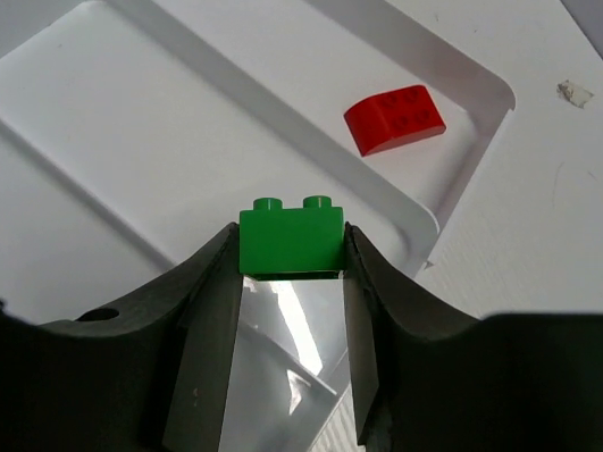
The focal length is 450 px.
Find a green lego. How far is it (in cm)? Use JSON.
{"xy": [285, 244], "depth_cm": 13.3}
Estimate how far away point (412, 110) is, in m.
0.28
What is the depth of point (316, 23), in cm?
31.6
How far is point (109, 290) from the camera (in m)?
0.23
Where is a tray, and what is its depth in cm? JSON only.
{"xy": [172, 68], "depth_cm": 27.7}
